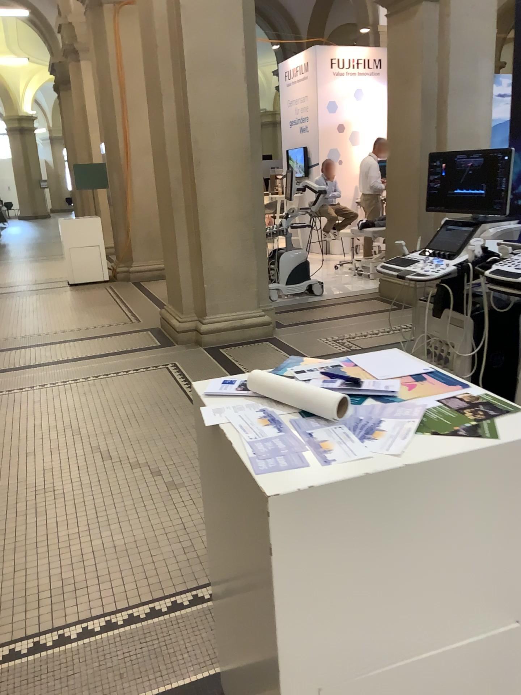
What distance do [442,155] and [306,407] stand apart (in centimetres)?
265

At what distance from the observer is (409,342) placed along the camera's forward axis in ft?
12.6

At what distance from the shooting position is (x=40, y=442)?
3.52 metres

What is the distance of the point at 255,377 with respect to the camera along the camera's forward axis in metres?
1.34

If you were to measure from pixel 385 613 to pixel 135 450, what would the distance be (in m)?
2.48

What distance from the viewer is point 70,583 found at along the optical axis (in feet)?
7.41

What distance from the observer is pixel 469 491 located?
107cm

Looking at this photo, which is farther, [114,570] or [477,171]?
[477,171]

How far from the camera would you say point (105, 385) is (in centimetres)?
444

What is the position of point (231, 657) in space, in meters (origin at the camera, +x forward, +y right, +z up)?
(1.49, -0.08, -0.80)

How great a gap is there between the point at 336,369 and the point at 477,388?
33 cm

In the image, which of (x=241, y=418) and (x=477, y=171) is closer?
(x=241, y=418)

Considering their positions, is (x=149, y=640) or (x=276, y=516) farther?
(x=149, y=640)

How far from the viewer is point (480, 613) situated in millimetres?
1158

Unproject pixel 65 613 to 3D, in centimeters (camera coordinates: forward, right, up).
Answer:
(210, -71, -97)

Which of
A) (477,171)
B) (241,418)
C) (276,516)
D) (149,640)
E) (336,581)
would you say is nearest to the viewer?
(276,516)

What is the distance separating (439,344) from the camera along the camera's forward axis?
3.47 metres

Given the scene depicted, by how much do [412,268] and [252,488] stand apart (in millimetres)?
2518

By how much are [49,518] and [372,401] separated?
2026mm

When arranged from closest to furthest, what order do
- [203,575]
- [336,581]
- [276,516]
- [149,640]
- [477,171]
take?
[276,516], [336,581], [149,640], [203,575], [477,171]

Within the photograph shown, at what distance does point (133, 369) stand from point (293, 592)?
3946 millimetres

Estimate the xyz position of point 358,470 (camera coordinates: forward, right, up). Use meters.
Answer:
(0.99, 0.16, -0.21)

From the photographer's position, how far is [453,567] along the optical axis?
1.10 meters
